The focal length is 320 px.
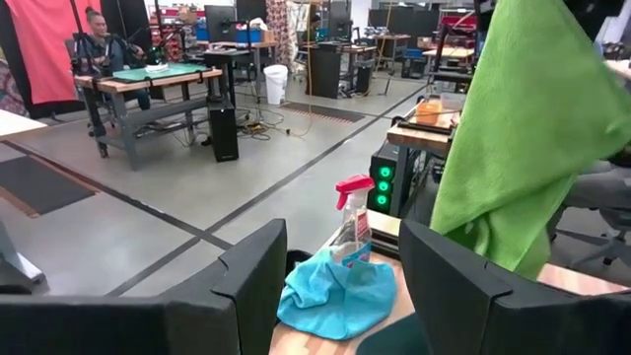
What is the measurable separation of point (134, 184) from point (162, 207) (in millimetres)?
568

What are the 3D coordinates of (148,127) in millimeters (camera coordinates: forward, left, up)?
(3579, 1907, 591)

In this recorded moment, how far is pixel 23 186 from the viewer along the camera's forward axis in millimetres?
2857

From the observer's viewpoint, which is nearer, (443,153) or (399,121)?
(443,153)

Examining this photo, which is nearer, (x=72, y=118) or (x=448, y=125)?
(x=448, y=125)

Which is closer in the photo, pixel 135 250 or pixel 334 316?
pixel 334 316

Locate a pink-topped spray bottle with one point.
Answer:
[352,222]

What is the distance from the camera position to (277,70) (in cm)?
541.4

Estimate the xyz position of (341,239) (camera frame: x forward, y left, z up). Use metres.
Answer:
(0.675, -0.051, -0.124)

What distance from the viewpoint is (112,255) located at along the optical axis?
2089mm

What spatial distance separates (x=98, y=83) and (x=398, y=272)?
3.308 meters

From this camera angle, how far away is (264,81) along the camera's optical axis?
559.3 centimetres

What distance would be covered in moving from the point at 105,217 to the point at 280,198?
138.8cm

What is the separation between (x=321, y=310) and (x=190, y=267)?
159.5 centimetres

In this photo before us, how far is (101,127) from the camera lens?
3.384 metres

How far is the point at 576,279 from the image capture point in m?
0.748

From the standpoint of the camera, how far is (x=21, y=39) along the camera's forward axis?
3.670 metres

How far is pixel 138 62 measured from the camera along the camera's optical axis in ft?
11.126
